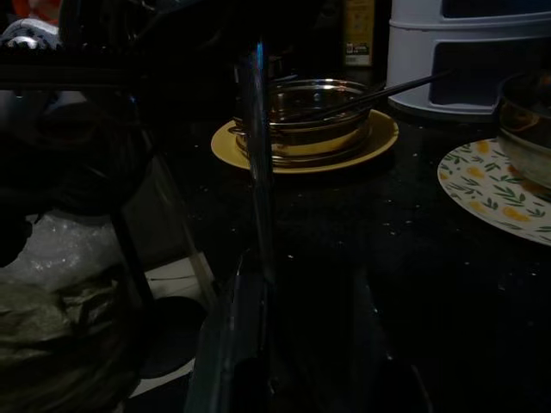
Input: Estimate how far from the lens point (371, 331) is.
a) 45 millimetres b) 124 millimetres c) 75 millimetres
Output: c
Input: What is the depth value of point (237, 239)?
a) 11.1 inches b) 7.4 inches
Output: a
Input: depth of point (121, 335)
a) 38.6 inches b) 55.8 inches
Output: a
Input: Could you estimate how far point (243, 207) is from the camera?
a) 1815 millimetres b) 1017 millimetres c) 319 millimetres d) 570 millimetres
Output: c
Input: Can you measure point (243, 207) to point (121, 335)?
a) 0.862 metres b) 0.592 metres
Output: a
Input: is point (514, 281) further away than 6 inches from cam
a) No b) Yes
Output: b
